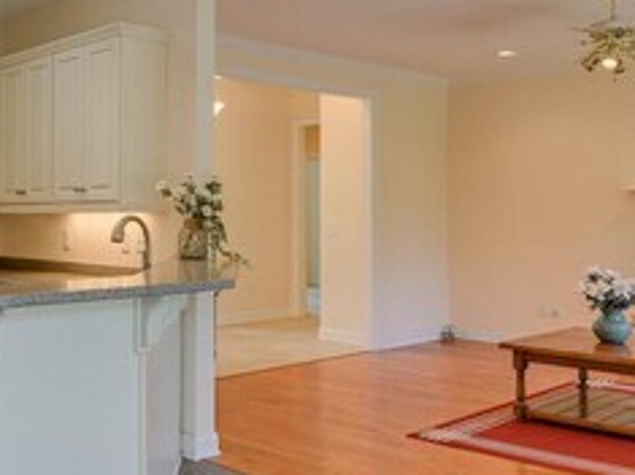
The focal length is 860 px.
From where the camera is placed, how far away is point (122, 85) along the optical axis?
4407 mm

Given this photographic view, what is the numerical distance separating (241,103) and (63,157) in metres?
5.25

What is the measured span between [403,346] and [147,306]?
5.58 metres

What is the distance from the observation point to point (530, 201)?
28.0 feet

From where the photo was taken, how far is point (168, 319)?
3266 mm

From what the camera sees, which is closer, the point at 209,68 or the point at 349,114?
the point at 209,68

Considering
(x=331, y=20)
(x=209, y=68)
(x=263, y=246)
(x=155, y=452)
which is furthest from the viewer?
(x=263, y=246)

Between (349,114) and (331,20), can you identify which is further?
(349,114)

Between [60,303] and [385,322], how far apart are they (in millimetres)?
5875

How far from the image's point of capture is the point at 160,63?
179 inches

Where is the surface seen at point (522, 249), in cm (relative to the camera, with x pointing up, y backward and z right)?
(-10, -859, 197)

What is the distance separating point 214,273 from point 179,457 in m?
1.22

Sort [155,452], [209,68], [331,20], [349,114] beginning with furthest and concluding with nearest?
[349,114], [331,20], [209,68], [155,452]

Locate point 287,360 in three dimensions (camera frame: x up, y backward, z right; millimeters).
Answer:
(-1051, -7498, -281)

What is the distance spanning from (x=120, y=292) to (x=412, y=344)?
6.04 m

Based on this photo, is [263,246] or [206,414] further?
[263,246]

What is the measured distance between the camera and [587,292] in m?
5.46

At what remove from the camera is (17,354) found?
2.67 metres

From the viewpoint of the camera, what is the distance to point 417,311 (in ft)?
28.6

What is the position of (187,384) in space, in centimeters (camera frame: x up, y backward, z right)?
(-77, -451, -69)

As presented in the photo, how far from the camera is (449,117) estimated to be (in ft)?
29.8

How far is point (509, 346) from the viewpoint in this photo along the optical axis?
17.7 ft

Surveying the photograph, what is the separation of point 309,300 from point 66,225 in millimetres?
5602
